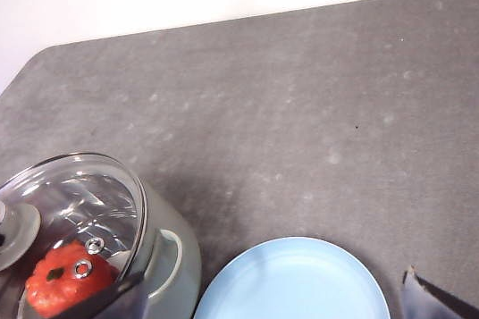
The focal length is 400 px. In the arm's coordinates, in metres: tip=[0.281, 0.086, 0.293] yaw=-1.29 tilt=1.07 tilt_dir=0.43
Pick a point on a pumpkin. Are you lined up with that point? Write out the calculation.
Pumpkin: pixel (65, 279)
Going straight down, the gripper lands: below the picture
Offset right in the picture ≈ -0.255 m
Offset up in the picture ≈ 0.125 m
Picture right, in the arm's axes = (cos(yaw), sin(yaw)) = (cos(-1.29), sin(-1.29)) = (0.277, -0.961)
Picture up, in the arm's axes = (-sin(yaw), cos(yaw)) = (0.961, 0.277)
Move = offset right · picture right + offset up · picture up = -0.255 · (0.277, -0.961) + 0.125 · (0.961, 0.277) = (0.049, 0.280) m
New position = tip + move = (0.281, 0.086) + (0.049, 0.280) = (0.330, 0.366) m
Length of the move = √(0.049² + 0.280²) = 0.284 m
Lined up (within 0.02 m)? 0.284 ≥ 0.02, so no
